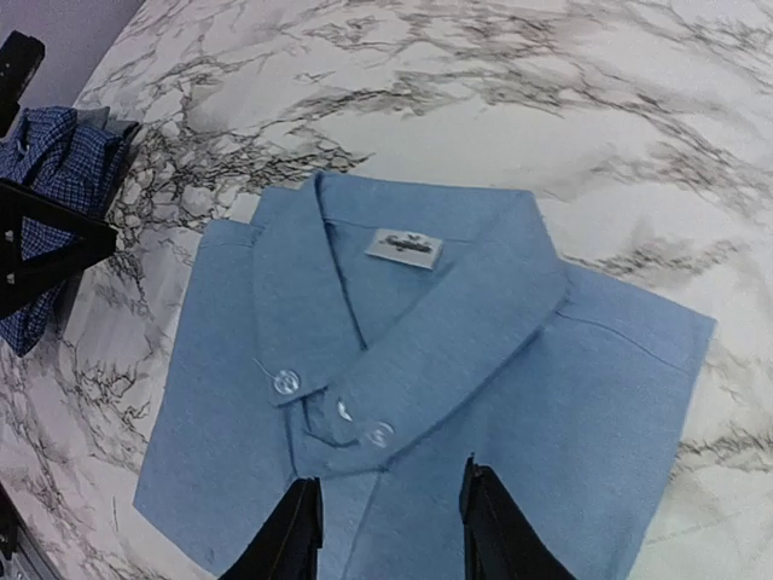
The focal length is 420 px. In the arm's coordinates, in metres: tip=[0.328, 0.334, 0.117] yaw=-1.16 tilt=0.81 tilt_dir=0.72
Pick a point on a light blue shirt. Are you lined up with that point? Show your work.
Light blue shirt: pixel (411, 302)
Spot straight below the gripper: (440, 460)
Offset right in the picture ≈ -0.010 m
Offset up in the picture ≈ 0.071 m
Picture right, in the arm's axes = (cos(yaw), sin(yaw)) = (cos(-1.16), sin(-1.16)) = (0.399, -0.917)
Picture up, in the arm's axes = (-sin(yaw), cos(yaw)) = (0.917, 0.399)
Move = offset right * picture right + offset up * picture up = -0.010 * (0.399, -0.917) + 0.071 * (0.917, 0.399) = (0.061, 0.037) m
Target = tip + move = (0.328, 0.334) + (0.061, 0.037) = (0.389, 0.371) m
Length of the move = sqrt(0.061^2 + 0.037^2) = 0.071 m
Lined up (within 0.02 m)? 0.071 >= 0.02, so no
